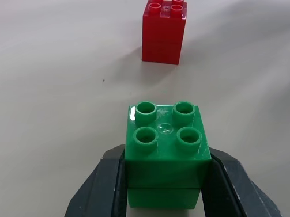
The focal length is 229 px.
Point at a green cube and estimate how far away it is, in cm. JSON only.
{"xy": [163, 156], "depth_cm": 8.1}
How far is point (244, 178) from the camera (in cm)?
6.9
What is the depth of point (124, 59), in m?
0.20
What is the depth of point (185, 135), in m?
0.09
